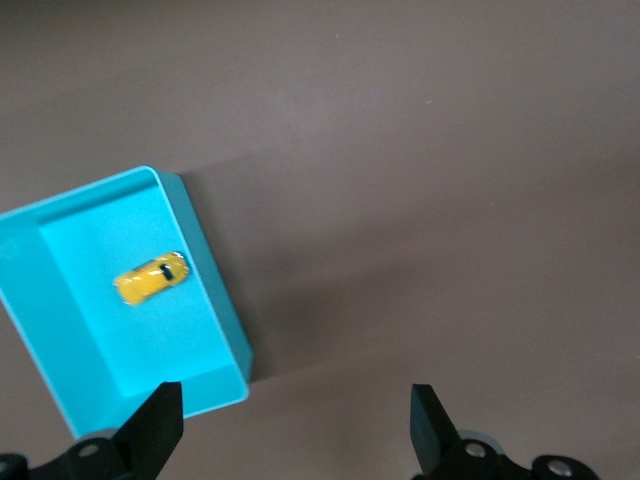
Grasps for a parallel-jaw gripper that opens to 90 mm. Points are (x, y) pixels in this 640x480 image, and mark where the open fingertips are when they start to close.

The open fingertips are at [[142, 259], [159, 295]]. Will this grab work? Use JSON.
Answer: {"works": true}

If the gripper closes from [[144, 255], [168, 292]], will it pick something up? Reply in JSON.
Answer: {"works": true}

